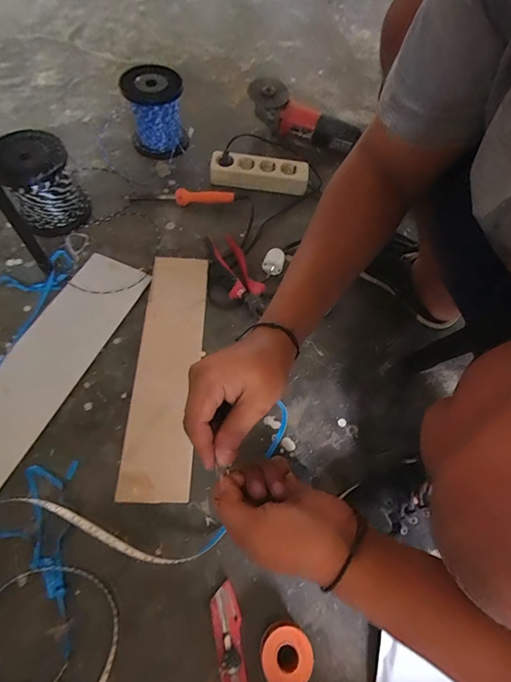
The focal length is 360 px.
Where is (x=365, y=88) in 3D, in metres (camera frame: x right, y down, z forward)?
(0.297, -0.679, 0.958)

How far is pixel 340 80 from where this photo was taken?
997mm

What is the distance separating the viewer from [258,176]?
2.447ft

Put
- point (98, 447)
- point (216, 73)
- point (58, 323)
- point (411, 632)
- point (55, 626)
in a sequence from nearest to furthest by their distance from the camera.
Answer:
1. point (411, 632)
2. point (55, 626)
3. point (98, 447)
4. point (58, 323)
5. point (216, 73)

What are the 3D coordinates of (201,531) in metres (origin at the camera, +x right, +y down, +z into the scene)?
(-0.071, 0.251, 0.469)

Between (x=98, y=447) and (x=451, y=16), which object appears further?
(x=98, y=447)

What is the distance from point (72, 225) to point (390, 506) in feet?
2.307

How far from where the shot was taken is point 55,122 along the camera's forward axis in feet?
2.634

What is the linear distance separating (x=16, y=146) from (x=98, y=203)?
15.1 cm

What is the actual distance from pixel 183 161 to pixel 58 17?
74.4cm

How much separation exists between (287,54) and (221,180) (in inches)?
24.92

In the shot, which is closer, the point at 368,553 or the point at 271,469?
the point at 368,553

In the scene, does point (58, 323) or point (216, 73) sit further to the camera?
point (216, 73)

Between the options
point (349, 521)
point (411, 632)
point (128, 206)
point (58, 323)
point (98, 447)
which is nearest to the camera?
point (411, 632)

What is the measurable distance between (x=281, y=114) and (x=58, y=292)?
603 mm

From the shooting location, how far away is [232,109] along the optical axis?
91.9cm

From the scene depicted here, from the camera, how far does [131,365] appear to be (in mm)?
574

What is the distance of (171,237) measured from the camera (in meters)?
0.673

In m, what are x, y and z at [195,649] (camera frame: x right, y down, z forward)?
(-0.070, 0.359, 0.414)

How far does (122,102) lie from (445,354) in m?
0.887

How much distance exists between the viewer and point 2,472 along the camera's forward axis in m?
0.473

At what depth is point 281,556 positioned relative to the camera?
0.249 metres

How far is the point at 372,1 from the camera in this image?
47.88 inches
